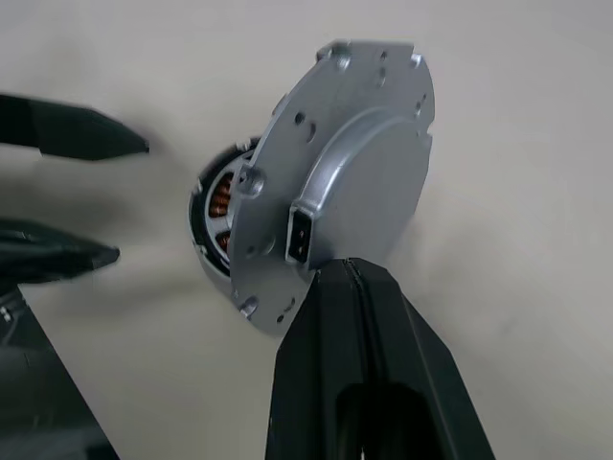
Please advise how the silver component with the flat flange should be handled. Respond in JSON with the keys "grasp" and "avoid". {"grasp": "Hold it firmly by the rigid edges of the metal flange.", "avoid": "Do not press on the exposed windings or the connector socket."}
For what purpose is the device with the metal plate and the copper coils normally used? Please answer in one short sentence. It appears to be an electric motor, which is normally used to convert electrical energy into rotary motion.
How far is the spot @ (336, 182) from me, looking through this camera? approximately 9.0 centimetres
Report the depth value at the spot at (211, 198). approximately 17.8 centimetres
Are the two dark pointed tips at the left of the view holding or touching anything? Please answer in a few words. No, they are touching nothing.
